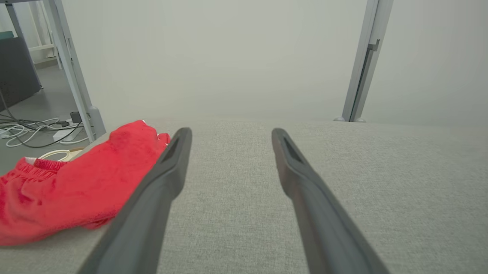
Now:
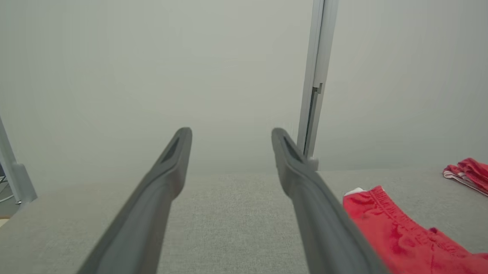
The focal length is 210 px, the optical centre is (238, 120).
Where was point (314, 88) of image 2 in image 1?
[369, 45]
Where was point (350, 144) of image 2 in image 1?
[402, 108]
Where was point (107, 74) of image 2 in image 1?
[169, 27]
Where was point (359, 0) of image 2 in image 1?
out of view
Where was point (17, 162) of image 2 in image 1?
[93, 106]
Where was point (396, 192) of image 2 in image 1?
[450, 140]
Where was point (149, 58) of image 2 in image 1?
[207, 11]
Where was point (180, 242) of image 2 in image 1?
[242, 153]
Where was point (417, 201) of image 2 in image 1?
[472, 148]
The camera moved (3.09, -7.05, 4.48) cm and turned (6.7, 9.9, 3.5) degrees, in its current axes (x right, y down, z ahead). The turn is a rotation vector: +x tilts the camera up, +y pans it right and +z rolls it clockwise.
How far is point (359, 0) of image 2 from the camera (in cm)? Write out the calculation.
Match in image 1: out of view, so can't triangulate
Depth by eye ≈ 57.0 cm
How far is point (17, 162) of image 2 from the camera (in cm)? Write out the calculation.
Match in image 1: (93, 106)
Lens distortion: too large to triangulate
Depth by eye ≈ 68.0 cm
